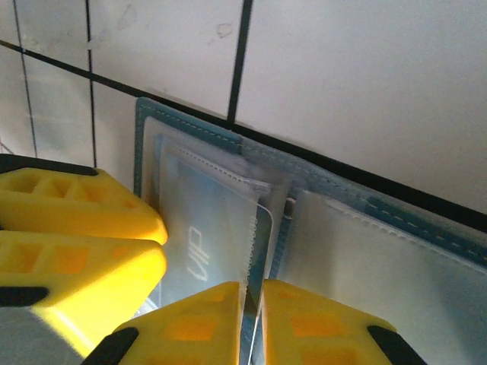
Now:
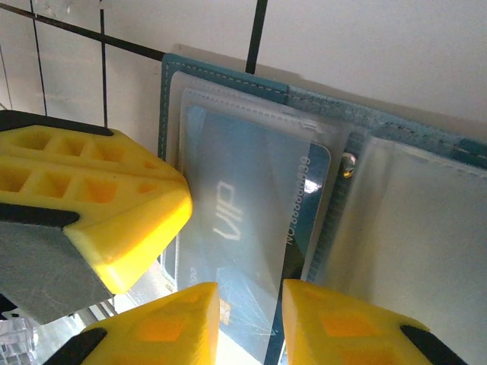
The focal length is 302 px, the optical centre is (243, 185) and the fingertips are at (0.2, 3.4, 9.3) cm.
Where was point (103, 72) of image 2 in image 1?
[91, 105]
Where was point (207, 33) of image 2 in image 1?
[188, 81]
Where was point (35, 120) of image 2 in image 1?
[26, 163]
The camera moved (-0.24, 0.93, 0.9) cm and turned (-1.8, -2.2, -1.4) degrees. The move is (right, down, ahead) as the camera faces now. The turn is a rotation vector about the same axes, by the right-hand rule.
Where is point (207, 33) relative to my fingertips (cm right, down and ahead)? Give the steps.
In image 1: (188, 81)
Lens distortion: small
With the camera's turn undone = (188, 81) rotated by (1.8, 2.2, 1.4) degrees = (202, 70)
Disparity in y = 70 - 33 = 37 px
Pixels from centre = 70 - 185 = -115 px
Depth = (focal length * move down - pixels from centre * move ahead) / disparity = (302 * 0.93 - (-115) * 0.9) / 37 = (280.86 - (-103.5)) / 37 = 384.36 / 37 = 10.4 cm
Right of the camera = (x - centre x) * depth / focal length = (207 - 243) * 10.4 / 302 = -1.2 cm
Down from the camera = (y - centre y) * depth / focal length = (33 - 185) * 10.4 / 302 = -5.2 cm
Offset = (right, down, depth) - fingertips = (-1.2, -5.2, 10.4) - (0.2, 3.4, 9.3) = (-1.4, -8.6, 1.1) cm
Between the fingers? no
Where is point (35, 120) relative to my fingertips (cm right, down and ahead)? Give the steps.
In image 1: (26, 163)
Lens distortion: small
With the camera's turn undone = (26, 163) rotated by (1.8, 2.2, 1.4) degrees = (43, 149)
Disparity in y = 149 - 120 = 29 px
Pixels from centre = 149 - 185 = -36 px
Depth = (focal length * move down - pixels from centre * move ahead) / disparity = (302 * 0.93 - (-36) * 0.9) / 29 = (280.86 - (-32.4)) / 29 = 313.26 / 29 = 10.8 cm
Right of the camera = (x - centre x) * depth / focal length = (35 - 243) * 10.8 / 302 = -7.4 cm
Down from the camera = (y - centre y) * depth / focal length = (120 - 185) * 10.8 / 302 = -2.3 cm
Offset = (right, down, depth) - fingertips = (-7.4, -2.3, 10.8) - (0.2, 3.4, 9.3) = (-7.6, -5.7, 1.5) cm
Between the fingers? no
